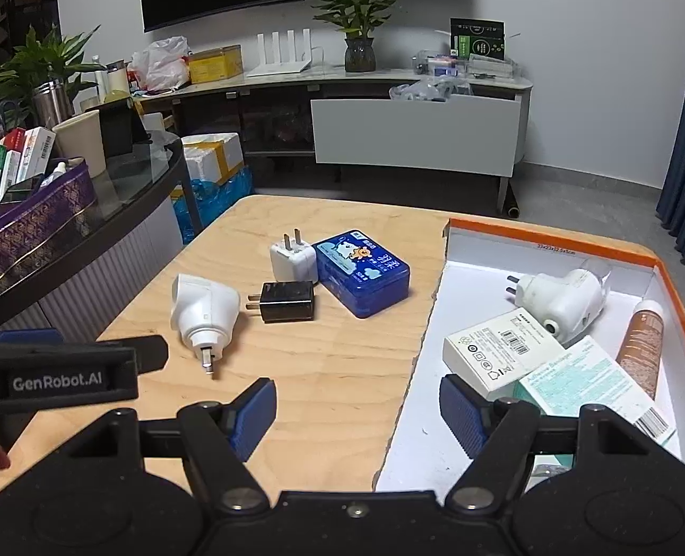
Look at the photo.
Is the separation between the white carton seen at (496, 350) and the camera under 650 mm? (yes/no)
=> Yes
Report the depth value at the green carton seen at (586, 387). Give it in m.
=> 0.216 m
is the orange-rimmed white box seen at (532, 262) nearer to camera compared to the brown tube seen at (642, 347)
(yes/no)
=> No
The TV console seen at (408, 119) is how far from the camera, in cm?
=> 104.9 cm
